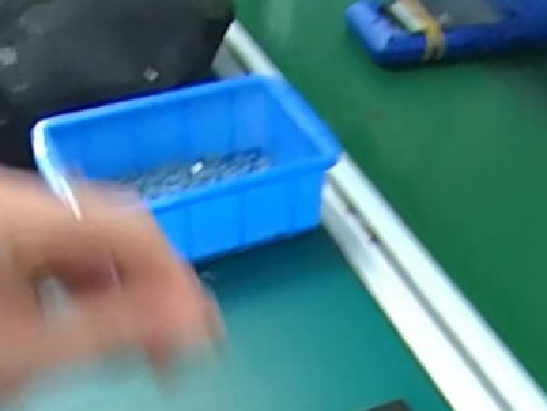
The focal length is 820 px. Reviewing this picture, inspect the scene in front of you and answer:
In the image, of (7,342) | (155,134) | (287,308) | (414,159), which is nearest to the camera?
(7,342)

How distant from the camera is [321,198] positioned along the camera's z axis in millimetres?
464

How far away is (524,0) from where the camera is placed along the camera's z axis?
2.256 feet

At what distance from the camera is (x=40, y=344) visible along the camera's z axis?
0.245 m

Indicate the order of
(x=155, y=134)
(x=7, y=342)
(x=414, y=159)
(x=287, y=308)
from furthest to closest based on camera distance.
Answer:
(x=414, y=159)
(x=155, y=134)
(x=287, y=308)
(x=7, y=342)

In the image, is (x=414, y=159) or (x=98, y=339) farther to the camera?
(x=414, y=159)

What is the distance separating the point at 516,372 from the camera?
2.335 feet

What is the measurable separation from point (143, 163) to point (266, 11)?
159.8 cm

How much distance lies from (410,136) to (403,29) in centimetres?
42.4

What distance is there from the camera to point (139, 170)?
489mm

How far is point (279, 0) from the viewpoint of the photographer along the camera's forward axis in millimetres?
1993

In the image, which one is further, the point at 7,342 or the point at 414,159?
the point at 414,159

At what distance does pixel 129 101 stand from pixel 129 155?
0.104ft

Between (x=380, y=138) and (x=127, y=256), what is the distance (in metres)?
0.865

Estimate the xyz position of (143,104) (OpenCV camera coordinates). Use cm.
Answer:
(-7.5, -5.8, 47.5)

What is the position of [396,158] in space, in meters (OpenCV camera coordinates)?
(0.167, -0.064, 1.114)

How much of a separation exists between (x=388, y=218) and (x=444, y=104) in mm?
486

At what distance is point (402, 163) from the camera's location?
112.0 centimetres

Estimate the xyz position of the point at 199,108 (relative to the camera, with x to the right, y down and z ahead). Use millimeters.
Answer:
(-45, -59, 499)

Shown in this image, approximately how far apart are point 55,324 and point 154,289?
1.25 inches

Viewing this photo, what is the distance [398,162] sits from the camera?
1.123 metres

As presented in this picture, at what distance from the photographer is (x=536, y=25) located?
2.176 feet

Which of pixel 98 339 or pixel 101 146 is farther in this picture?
pixel 101 146
